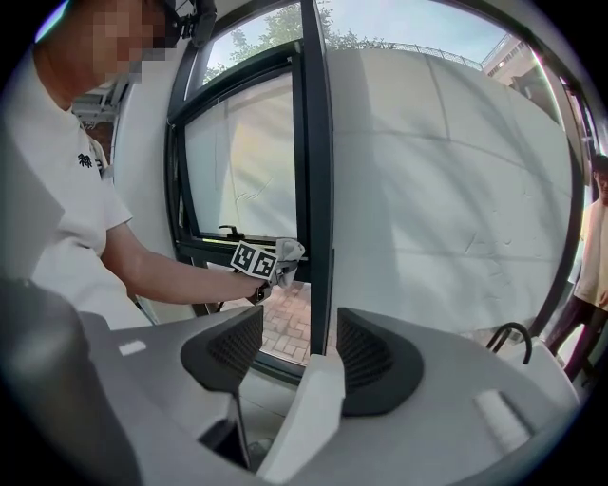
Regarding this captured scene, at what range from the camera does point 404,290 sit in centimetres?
46.1

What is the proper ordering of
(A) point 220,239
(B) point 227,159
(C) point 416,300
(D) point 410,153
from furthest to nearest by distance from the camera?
1. (A) point 220,239
2. (B) point 227,159
3. (C) point 416,300
4. (D) point 410,153

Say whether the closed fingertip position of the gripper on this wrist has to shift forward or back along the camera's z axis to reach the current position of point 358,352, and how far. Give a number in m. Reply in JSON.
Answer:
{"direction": "back", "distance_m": 0.041}

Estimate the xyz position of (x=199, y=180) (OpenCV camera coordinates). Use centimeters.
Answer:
(-59.0, -33.2, 67.9)

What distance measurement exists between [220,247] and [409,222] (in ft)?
2.436

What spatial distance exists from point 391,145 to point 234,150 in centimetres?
63.1

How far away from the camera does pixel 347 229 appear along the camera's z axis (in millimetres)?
469

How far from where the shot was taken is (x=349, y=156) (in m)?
0.399

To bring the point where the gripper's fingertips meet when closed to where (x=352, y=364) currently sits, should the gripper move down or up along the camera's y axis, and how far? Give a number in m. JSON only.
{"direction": "down", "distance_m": 0.024}

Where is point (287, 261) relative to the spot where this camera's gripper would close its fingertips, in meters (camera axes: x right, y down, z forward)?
(-0.041, 0.014, 0.325)

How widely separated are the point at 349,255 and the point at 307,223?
197mm

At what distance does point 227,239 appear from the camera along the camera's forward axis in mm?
685

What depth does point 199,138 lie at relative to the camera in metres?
0.587

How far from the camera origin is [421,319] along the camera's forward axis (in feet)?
1.534

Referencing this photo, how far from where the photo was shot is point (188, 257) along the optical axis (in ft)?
2.500

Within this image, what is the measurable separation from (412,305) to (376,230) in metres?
0.354

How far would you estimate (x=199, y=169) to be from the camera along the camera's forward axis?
0.653 m

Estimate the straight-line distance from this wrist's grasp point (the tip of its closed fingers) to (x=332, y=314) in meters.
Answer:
0.580

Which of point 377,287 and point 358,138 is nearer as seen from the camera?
point 358,138

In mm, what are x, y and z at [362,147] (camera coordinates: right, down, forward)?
(180, -280, 378)

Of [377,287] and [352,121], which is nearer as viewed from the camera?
[352,121]

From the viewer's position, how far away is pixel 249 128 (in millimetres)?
507

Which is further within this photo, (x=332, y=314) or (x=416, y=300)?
(x=332, y=314)

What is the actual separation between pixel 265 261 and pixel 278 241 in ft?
0.451

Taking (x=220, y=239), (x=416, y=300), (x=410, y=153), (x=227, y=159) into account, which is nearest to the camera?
(x=410, y=153)

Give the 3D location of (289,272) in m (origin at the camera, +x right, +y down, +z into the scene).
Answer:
(-0.042, 0.100, 0.422)

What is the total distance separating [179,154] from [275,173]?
0.653 meters
